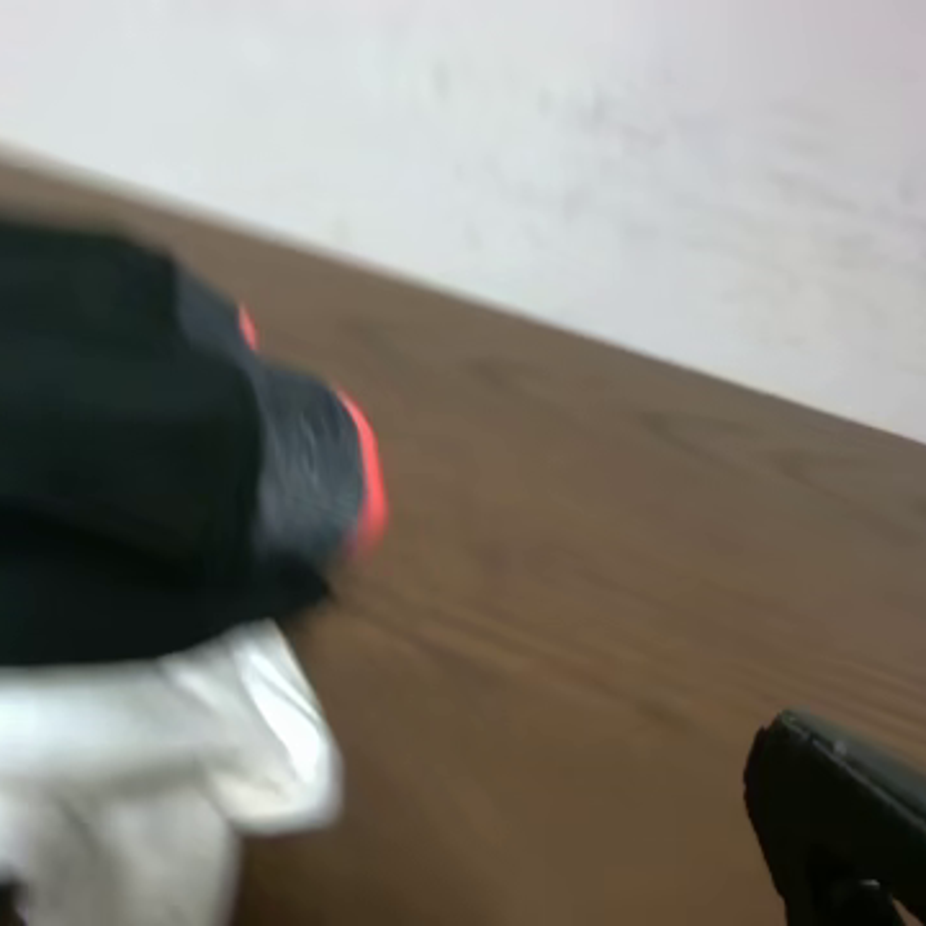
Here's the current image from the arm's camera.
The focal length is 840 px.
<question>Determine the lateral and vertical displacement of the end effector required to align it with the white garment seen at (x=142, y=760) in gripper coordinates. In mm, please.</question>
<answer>Go 51 millimeters to the left and 77 millimeters down.</answer>
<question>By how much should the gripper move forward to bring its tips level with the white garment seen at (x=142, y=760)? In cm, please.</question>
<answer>7.5 centimeters or so.</answer>
